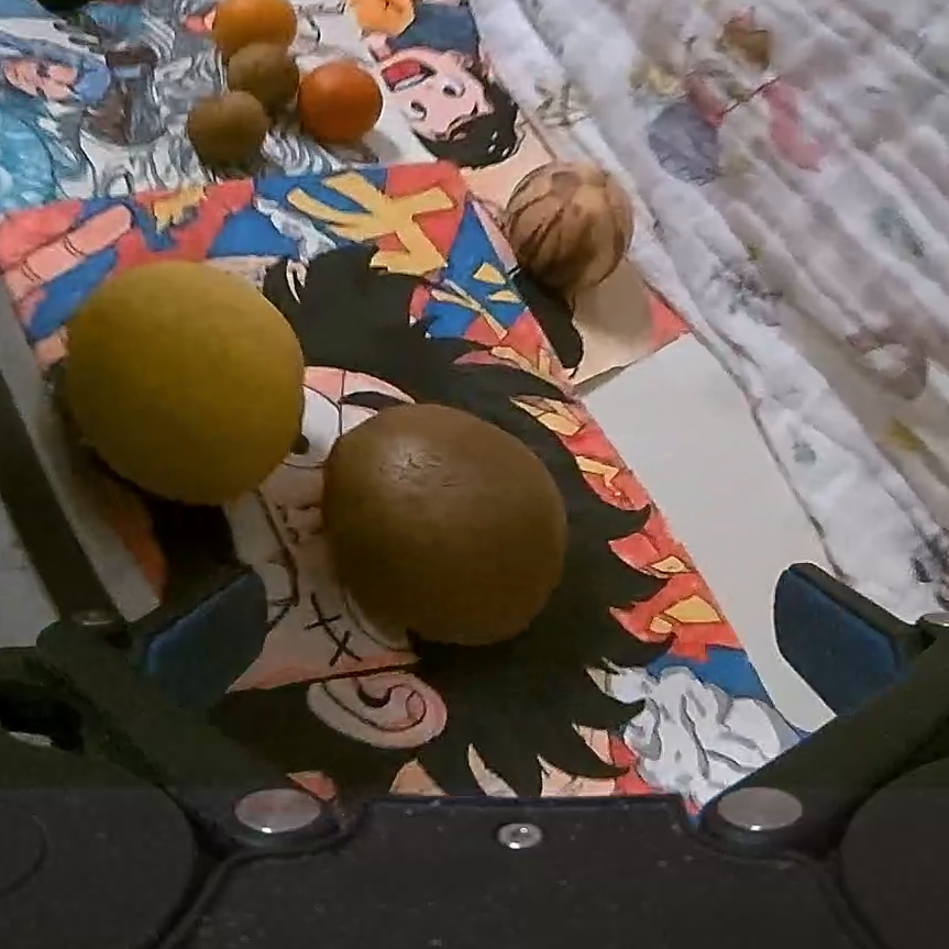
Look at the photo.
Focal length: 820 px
Taking depth into account, the small orange fruit at (337, 101) and the brown kiwi at (441, 512) are 7.3 in apart.
Comparing the small orange fruit at (337, 101) with the brown kiwi at (441, 512), the nearer to the camera is the brown kiwi.
The span of the brown kiwi at (441, 512) from edge to edge is 2.4 in.
